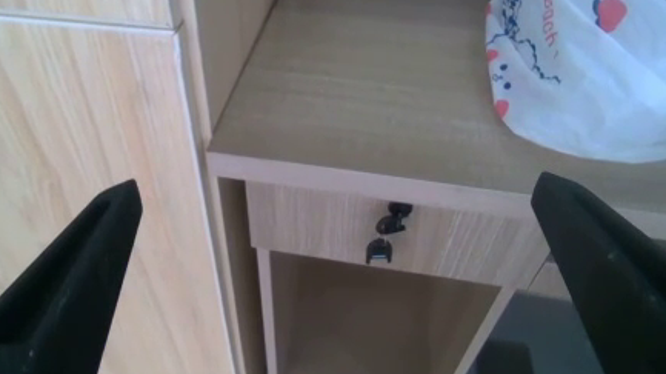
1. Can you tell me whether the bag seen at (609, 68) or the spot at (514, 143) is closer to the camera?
bag seen at (609, 68)
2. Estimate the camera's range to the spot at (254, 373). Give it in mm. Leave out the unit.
852
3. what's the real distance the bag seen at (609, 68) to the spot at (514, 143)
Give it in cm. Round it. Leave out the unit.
10
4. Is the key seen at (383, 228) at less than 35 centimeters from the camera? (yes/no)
No.
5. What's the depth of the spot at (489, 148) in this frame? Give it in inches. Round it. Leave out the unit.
19
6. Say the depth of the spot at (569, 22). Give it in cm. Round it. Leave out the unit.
44
